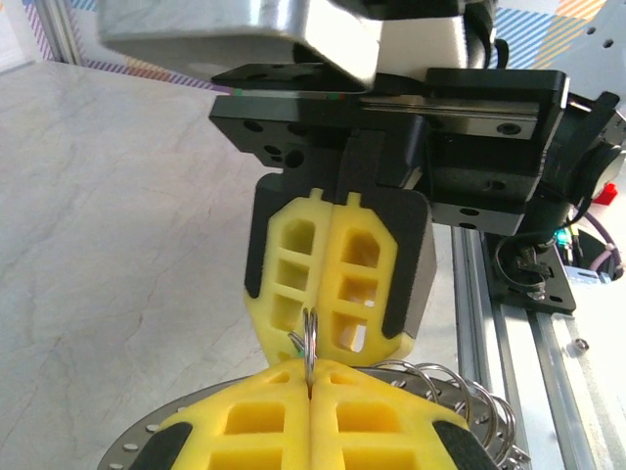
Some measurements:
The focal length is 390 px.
1. From where this photo was taken, how far away is pixel x=444, y=120? No need to be exact.
0.11 metres
2. Is it the case that pixel x=378, y=71 is closer to the camera than pixel x=577, y=140? (Y/N)
Y
3. If I drew a straight line from pixel x=244, y=366 to pixel x=378, y=71, how long would it be? No need to be exact.
0.22 metres
4. What distance is there between pixel x=577, y=140 and pixel x=575, y=393? No need to be exact.
0.18 metres
5. Depth to pixel x=592, y=336, please. No need to be exact.
0.31 metres
6. How much greater is the camera distance to pixel x=244, y=366 than to pixel x=272, y=264? No need to be exact.
0.15 metres
